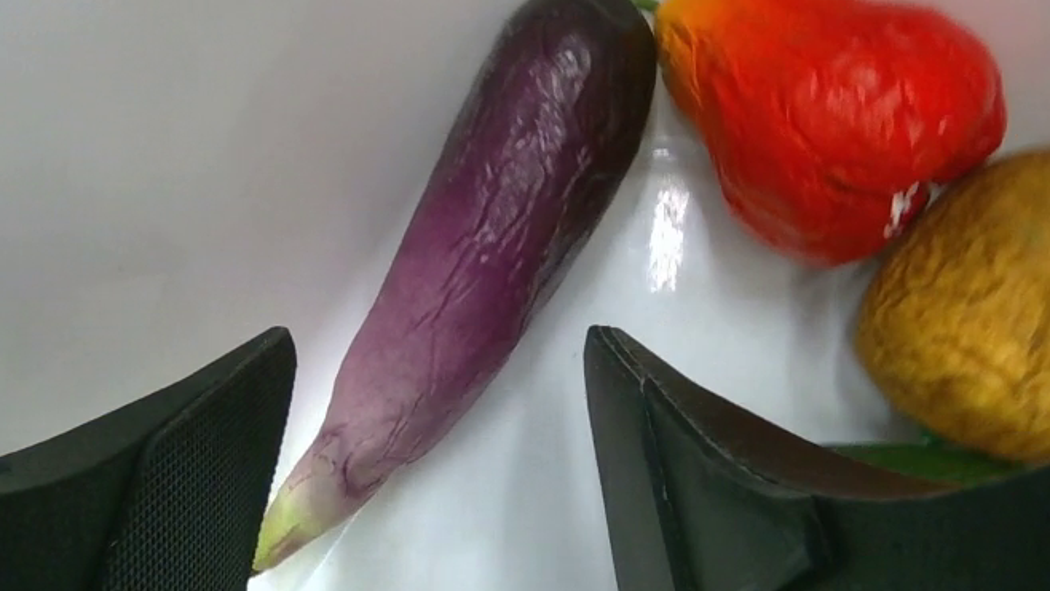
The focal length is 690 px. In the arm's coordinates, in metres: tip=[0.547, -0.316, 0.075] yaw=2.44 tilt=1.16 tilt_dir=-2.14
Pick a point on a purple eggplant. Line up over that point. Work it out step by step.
Purple eggplant: pixel (548, 128)
Spot straight below the gripper: (455, 351)
Gap right in the picture ≈ 0.025 m
Gap up in the picture ≈ 0.050 m
Picture right, in the arm's axes = (cos(yaw), sin(yaw)) = (cos(2.44), sin(2.44)) = (-0.764, 0.645)
Picture up, in the arm's axes = (-sin(yaw), cos(yaw)) = (-0.645, -0.764)
Move = gap right * picture right + gap up * picture up = 0.025 * (-0.764, 0.645) + 0.050 * (-0.645, -0.764) = (-0.051, -0.022) m
New position = tip + move = (0.547, -0.316) + (-0.051, -0.022) = (0.496, -0.338) m
Distance to move = sqrt((-0.051)^2 + (-0.022)^2) = 0.056 m
Lined up before the move (within 0.02 m)? 0.056 >= 0.02, so no
